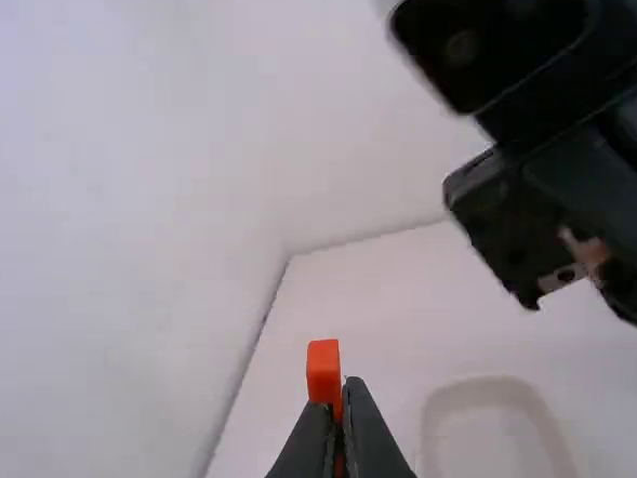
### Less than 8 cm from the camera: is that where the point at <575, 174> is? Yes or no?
no

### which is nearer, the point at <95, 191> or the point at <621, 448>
That would be the point at <621, 448>.

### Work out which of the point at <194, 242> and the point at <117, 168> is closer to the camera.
the point at <117, 168>

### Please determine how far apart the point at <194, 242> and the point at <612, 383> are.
About 59.1 cm.

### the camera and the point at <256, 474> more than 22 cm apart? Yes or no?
yes

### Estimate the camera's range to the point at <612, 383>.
It's 45.0 cm away.

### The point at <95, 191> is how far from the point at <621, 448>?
They're about 62.4 cm apart.

